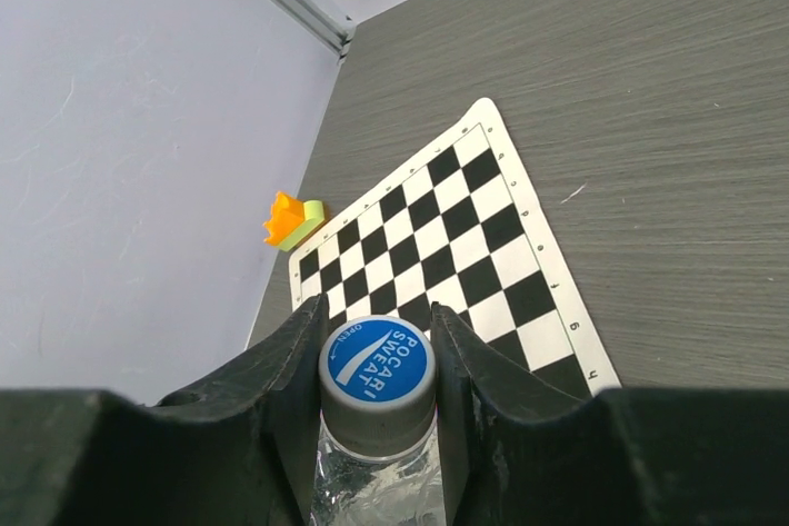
> Now determine: the white-and-blue cap or the chessboard, which is farther from the camera?
(a) the chessboard (b) the white-and-blue cap
(a)
> will need to grip the white-and-blue cap, how wide is it
(a) 3 cm (b) 1 cm
(a)
> Give an estimate of the distance between the chessboard at (443, 239) and the white-and-blue cap at (378, 358).
(a) 52 cm (b) 25 cm (c) 36 cm (d) 76 cm
(c)
